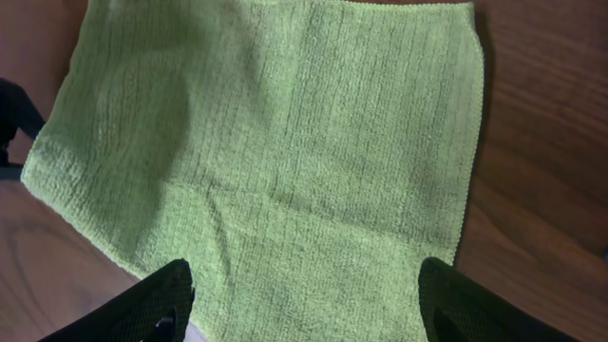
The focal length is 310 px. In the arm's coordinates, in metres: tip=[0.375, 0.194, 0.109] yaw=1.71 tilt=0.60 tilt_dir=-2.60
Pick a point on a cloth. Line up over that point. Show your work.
Cloth: at (254, 147)
Going straight down, the gripper lands at: (346, 241)
Gap right in the picture ≈ -0.067 m
Gap up in the picture ≈ 0.066 m
Picture right, in the arm's axes = (cos(yaw), sin(yaw)) = (cos(1.71), sin(1.71)) = (-0.139, 0.990)
Picture up, in the arm's axes = (-sin(yaw), cos(yaw)) = (-0.990, -0.139)
Move = gap right · picture right + gap up · picture up = -0.067 · (-0.139, 0.990) + 0.066 · (-0.990, -0.139) = (-0.056, -0.076) m
New position = tip + move = (0.375, 0.194) + (-0.056, -0.076) = (0.319, 0.118) m
Distance to move = √((-0.056)² + (-0.076)²) = 0.094 m
Lined up before the move (within 0.02 m)? 0.094 ≥ 0.02, so no
